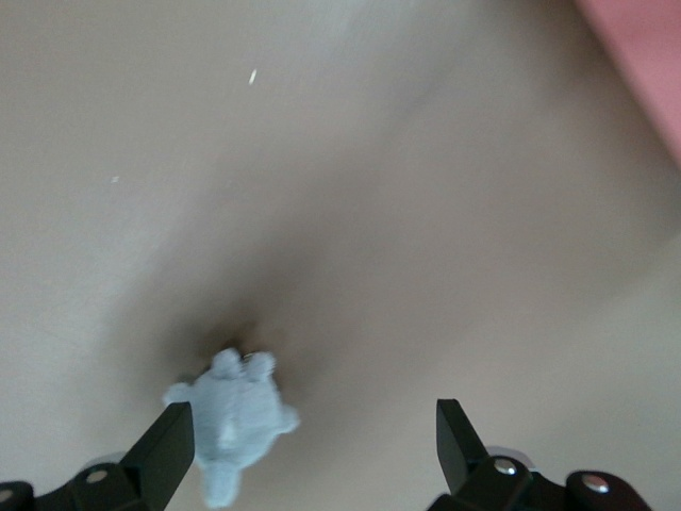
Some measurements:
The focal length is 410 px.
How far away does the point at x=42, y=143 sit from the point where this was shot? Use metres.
0.298 metres
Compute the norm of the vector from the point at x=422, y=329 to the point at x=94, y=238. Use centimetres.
29.0 centimetres
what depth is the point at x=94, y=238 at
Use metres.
0.327 metres
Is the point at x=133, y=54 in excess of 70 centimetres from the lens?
Nope
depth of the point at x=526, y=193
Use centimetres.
33.9 centimetres
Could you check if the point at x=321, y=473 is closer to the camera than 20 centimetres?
Nope
